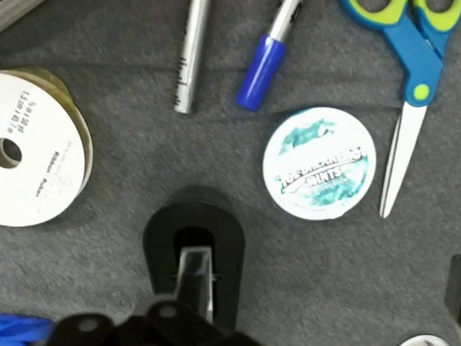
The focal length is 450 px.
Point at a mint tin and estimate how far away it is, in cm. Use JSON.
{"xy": [321, 154], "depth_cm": 30.4}
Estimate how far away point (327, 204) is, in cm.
31.6
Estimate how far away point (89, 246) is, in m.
0.337
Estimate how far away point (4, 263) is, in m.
0.337
